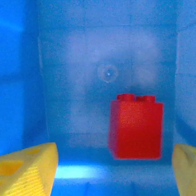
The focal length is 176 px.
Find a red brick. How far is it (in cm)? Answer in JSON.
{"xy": [136, 126], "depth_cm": 12.9}
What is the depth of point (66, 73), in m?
0.165
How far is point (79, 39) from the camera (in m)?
0.159
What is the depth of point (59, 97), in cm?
16.9
